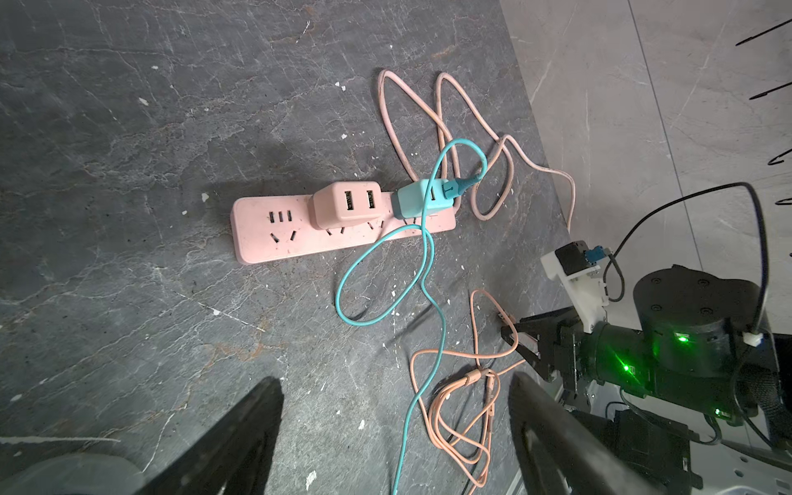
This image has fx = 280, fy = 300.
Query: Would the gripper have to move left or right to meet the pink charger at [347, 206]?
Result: left
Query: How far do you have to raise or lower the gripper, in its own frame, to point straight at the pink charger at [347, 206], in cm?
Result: up 2.0
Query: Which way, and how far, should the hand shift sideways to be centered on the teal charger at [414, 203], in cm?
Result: right 1.7
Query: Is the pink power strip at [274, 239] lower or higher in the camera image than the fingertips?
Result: higher
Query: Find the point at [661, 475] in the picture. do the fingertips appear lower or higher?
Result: higher
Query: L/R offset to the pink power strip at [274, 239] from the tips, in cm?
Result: left 8.7
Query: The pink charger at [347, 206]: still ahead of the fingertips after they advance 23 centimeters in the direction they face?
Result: no
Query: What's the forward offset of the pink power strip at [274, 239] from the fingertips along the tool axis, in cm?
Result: 11.6
